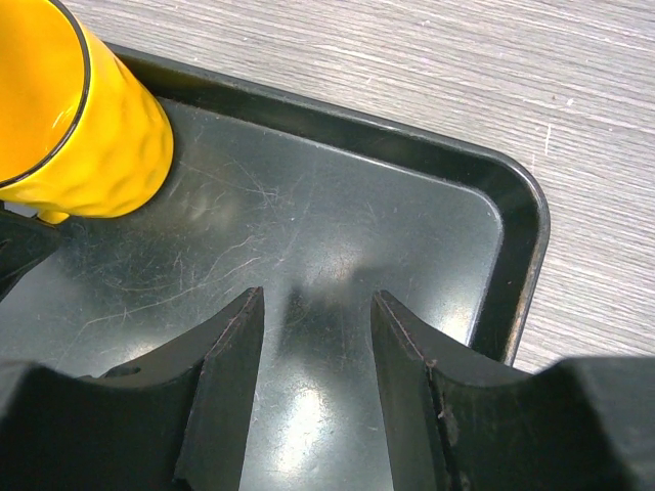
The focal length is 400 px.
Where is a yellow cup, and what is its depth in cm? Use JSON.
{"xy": [87, 135], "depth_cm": 16.1}
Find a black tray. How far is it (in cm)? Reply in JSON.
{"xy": [325, 205], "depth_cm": 22.8}
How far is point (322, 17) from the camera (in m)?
0.24
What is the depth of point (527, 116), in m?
0.22
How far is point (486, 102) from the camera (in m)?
0.23
